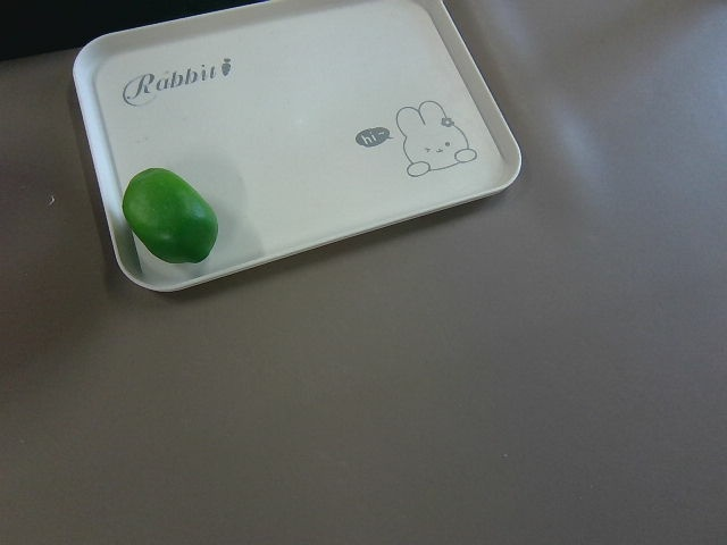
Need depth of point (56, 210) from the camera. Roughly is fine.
37 cm

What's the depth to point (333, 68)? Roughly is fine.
44 cm

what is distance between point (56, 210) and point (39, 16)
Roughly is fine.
16 cm

